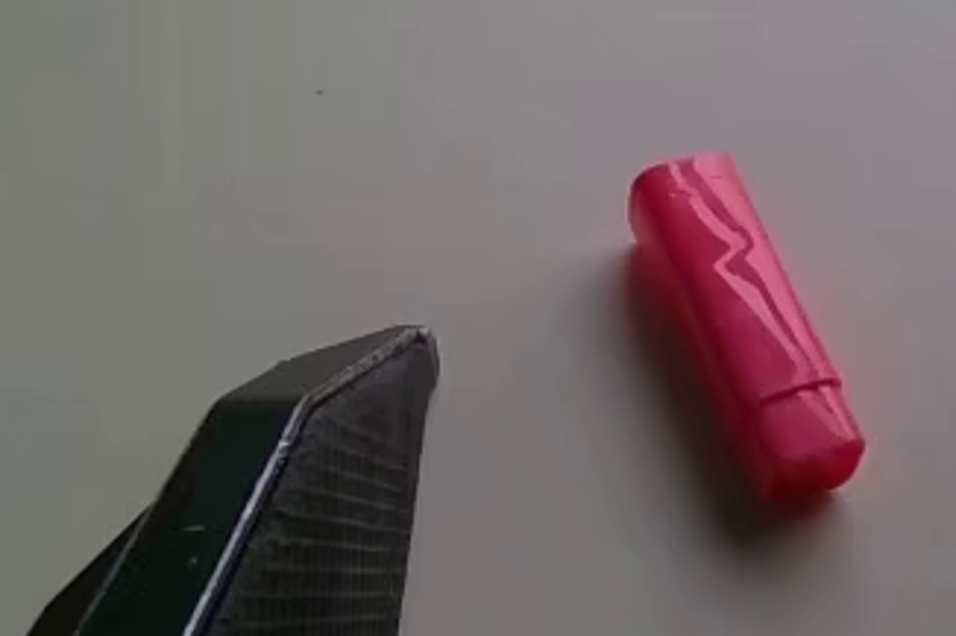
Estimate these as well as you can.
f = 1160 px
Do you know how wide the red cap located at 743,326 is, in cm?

Approximately 1.1 cm.

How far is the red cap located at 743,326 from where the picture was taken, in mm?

Depth: 99 mm.

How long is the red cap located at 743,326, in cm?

It measures roughly 3.4 cm.

